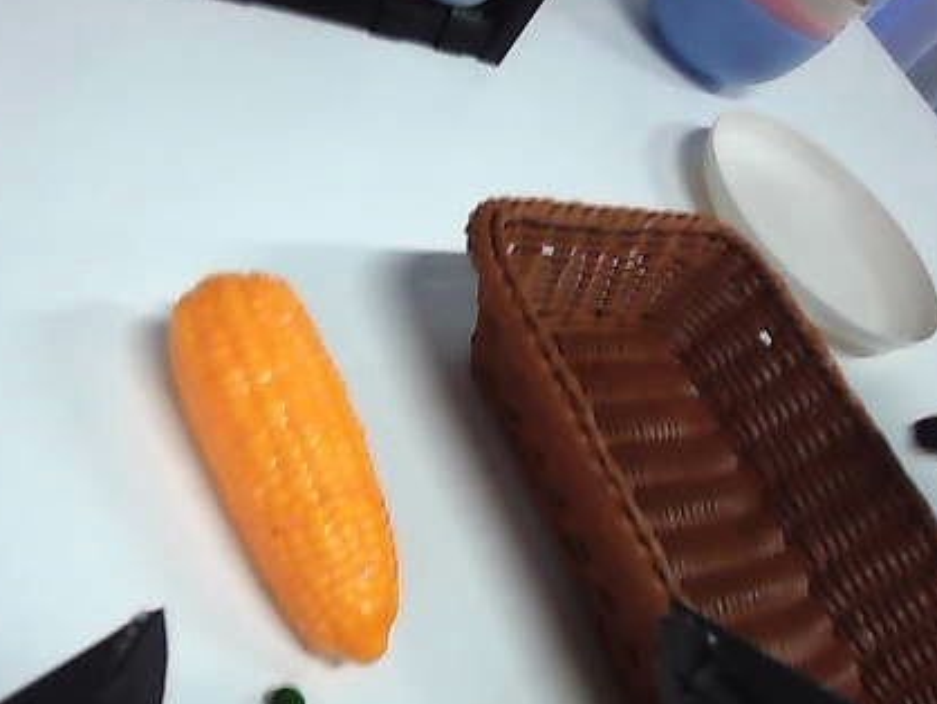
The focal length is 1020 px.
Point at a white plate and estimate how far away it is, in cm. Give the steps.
Position in the image: (817, 232)
Edge pixels: (716, 121), (919, 342)
Apparent span = sqrt((919 - 716)^2 + (342 - 121)^2) = 300 px
Real span: about 19.9 cm
Depth = focal length * real span / apparent span = 1020 * 19.9 / 300 = 67.7 cm
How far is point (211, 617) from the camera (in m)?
0.325
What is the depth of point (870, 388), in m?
0.640
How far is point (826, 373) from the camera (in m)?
0.472
